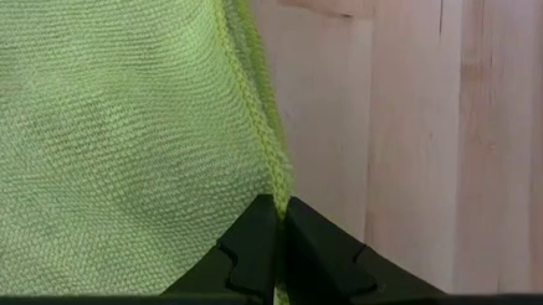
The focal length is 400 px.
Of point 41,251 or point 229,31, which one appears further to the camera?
point 229,31

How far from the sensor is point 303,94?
160 millimetres

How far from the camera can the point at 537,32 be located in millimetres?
205

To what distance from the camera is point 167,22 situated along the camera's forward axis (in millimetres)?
140

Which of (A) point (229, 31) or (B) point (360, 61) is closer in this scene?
(A) point (229, 31)

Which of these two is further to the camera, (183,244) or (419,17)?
(419,17)

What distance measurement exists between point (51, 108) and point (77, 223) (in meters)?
0.038

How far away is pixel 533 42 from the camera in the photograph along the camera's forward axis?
20.4 cm

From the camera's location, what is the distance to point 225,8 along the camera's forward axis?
0.144m

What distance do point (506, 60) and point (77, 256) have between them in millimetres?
203

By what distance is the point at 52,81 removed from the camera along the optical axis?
125mm

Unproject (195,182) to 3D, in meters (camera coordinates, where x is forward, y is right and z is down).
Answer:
(0.129, -0.025, 0.010)

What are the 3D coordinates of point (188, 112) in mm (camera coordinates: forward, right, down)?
(134, -28, -14)

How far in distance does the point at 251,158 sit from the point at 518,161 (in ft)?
0.472

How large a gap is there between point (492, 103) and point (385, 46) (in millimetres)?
63

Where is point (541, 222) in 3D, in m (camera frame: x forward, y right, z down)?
(0.206, 0.131, 0.034)

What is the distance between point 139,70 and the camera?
13.6 centimetres

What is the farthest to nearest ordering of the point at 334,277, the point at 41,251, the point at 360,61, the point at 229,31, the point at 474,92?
the point at 474,92 → the point at 360,61 → the point at 229,31 → the point at 41,251 → the point at 334,277

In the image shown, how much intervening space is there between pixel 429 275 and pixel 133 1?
6.49 inches

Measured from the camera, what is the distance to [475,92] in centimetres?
19.1

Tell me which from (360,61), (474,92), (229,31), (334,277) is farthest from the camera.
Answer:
(474,92)

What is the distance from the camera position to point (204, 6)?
141 millimetres

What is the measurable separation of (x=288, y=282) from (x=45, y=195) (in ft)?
0.271
